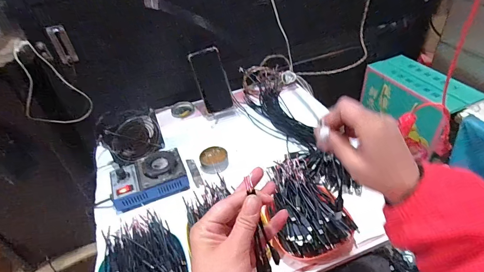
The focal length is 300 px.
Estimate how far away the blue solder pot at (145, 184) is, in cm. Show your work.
Edge pixels: (112, 192), (184, 166)
Physical span across the line of sight ≈ 16.1 cm
Apparent span = √((184 − 112)² + (192 − 166)²) = 77 px
Depth = focal length × physical span / apparent span = 300 × 16.1 / 77 = 62.7 cm
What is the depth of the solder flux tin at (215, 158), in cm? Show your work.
Edge pixels: (199, 160), (228, 160)
Physical span across the line of sight ≈ 6.6 cm
Apparent span = 228 − 199 = 29 px
Depth = focal length × physical span / apparent span = 300 × 6.6 / 29 = 68.3 cm
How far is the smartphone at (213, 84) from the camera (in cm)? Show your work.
Edge pixels: (201, 49), (221, 111)
Physical span across the line of sight ≈ 17.6 cm
Apparent span = √((221 − 201)² + (111 − 49)²) = 65 px
Depth = focal length × physical span / apparent span = 300 × 17.6 / 65 = 81.2 cm
